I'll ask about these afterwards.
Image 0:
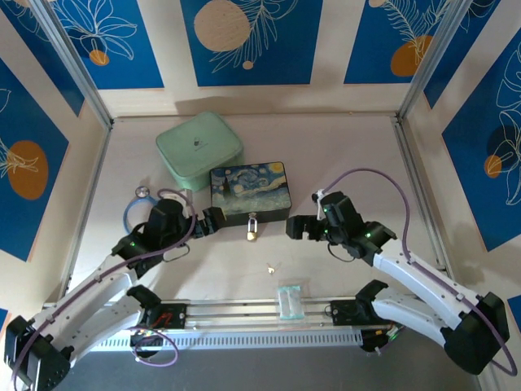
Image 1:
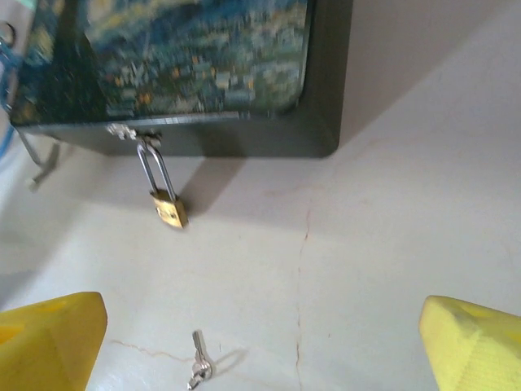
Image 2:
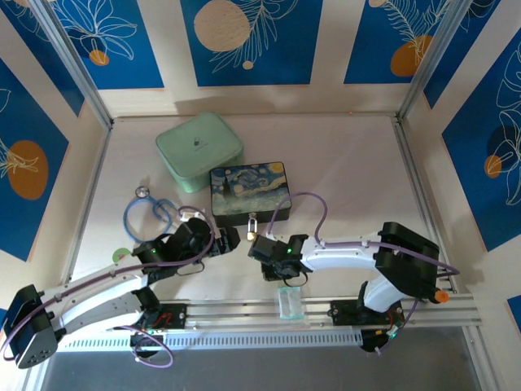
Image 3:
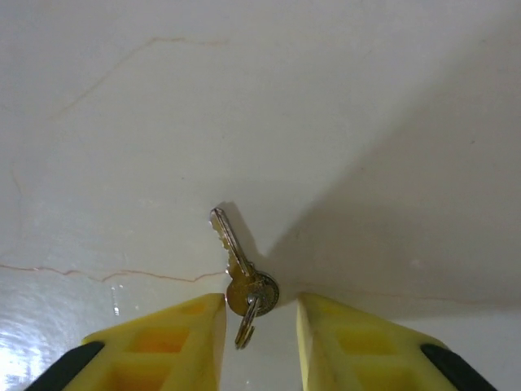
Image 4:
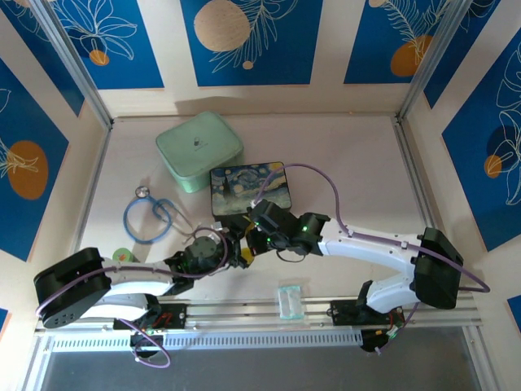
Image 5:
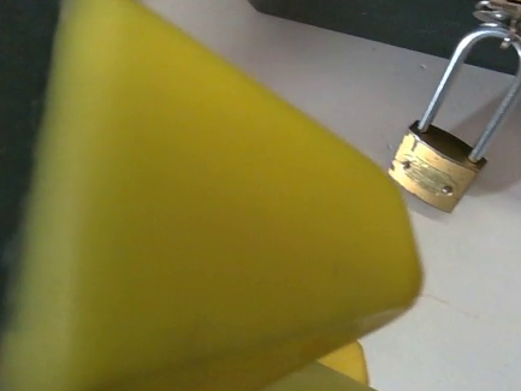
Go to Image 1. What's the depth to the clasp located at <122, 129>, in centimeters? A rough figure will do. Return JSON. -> {"estimate_cm": 20}
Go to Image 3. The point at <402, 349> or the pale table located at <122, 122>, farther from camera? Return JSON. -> {"estimate": "pale table located at <122, 122>"}
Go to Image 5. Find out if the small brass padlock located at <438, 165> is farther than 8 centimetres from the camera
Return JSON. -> {"estimate": true}
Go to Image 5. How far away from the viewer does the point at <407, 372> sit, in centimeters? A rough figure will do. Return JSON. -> {"estimate_cm": 20}
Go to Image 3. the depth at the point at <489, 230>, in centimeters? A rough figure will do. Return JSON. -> {"estimate_cm": 8}
